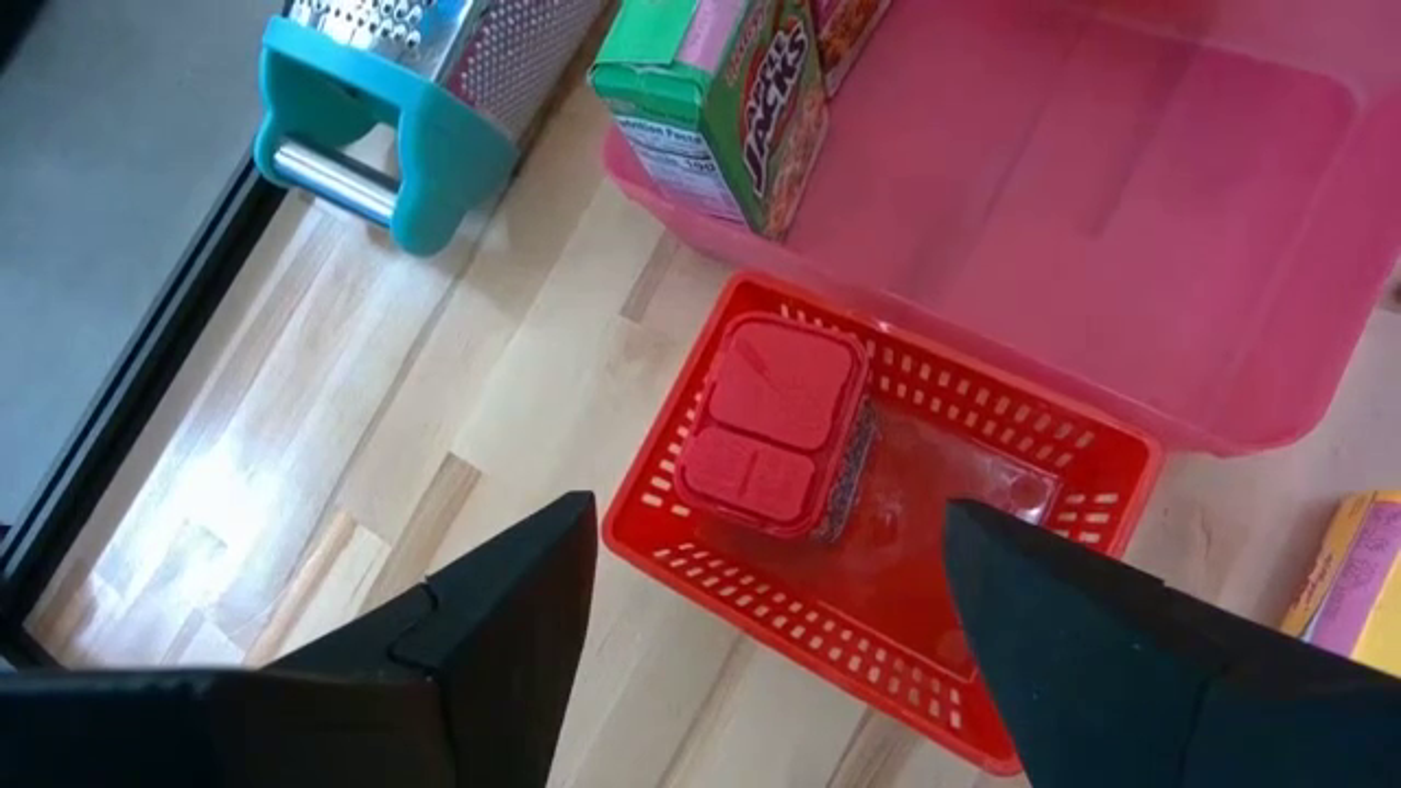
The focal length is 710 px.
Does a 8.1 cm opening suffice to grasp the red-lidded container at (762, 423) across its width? yes
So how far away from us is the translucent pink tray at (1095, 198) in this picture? 29 cm
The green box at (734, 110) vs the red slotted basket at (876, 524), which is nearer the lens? the green box
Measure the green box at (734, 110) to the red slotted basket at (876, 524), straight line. 16 cm
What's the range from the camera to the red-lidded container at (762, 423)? 22 cm
